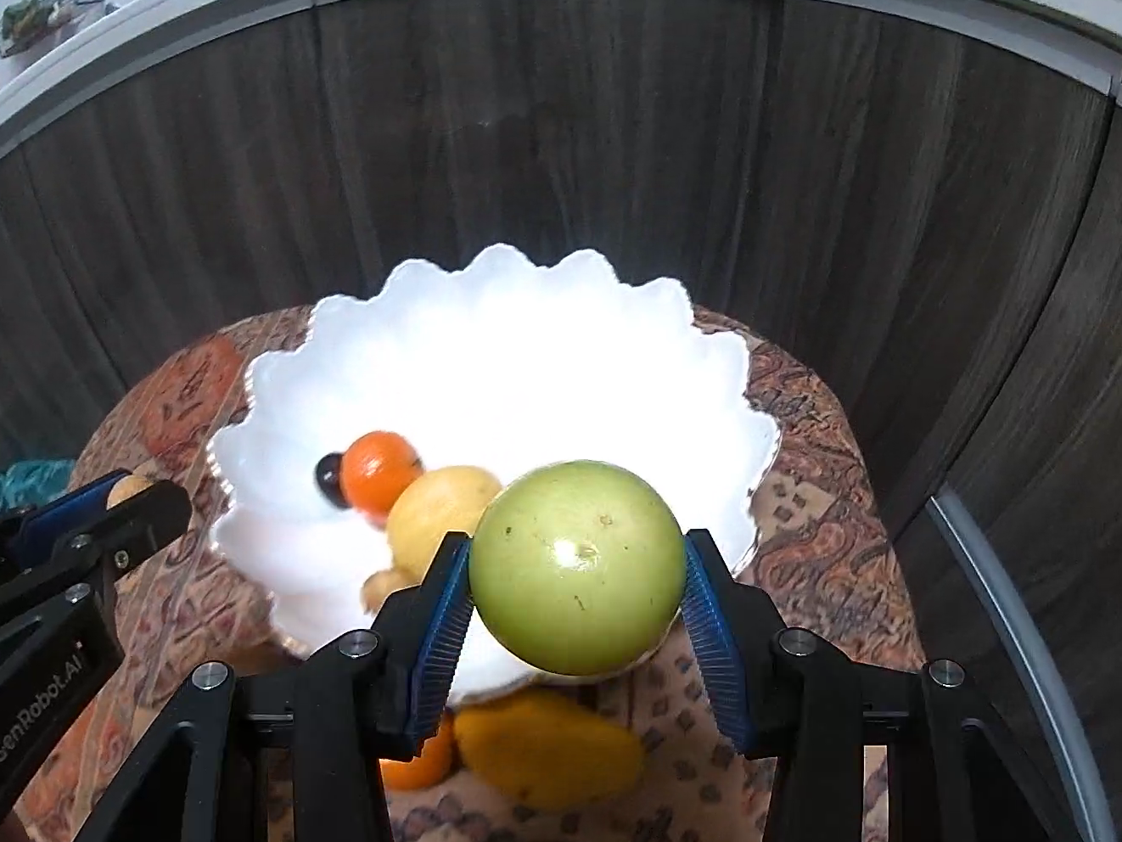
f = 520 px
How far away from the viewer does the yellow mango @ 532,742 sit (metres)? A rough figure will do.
roughly 0.17 metres

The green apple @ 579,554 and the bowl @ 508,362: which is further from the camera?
the bowl

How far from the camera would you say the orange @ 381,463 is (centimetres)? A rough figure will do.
roughly 24 centimetres

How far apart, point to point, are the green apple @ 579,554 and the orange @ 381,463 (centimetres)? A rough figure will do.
roughly 18 centimetres

